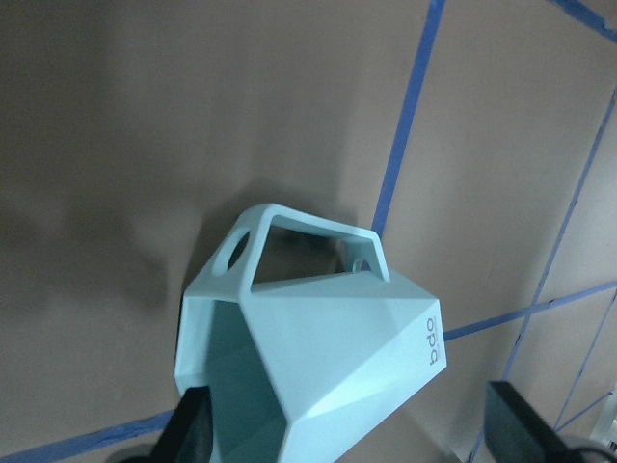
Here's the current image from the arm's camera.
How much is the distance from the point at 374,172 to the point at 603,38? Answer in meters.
Approximately 0.222 m.
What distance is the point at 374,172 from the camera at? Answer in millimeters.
Approximately 227 mm.
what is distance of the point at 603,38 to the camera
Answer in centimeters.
Approximately 31.3 cm.
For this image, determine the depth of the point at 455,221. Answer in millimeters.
Approximately 288 mm.
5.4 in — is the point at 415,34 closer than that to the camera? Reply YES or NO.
NO.
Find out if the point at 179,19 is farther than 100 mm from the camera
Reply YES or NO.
YES.
